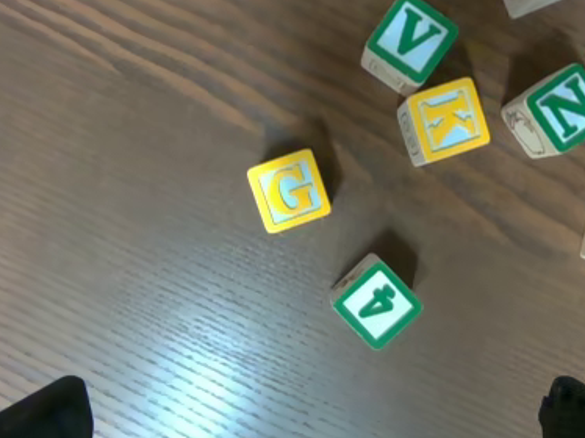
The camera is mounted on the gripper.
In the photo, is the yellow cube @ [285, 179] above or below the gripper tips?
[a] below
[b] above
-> [b]
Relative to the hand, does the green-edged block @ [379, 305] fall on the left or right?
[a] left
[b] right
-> [b]
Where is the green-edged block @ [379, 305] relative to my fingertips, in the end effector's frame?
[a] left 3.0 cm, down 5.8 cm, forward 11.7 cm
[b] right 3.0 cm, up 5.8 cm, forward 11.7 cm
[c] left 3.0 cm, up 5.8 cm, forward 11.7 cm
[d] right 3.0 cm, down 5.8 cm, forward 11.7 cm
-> [d]
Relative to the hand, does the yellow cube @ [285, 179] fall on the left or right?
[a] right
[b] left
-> [b]
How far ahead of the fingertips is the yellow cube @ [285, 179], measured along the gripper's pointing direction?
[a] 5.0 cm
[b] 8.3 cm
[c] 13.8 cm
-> [c]
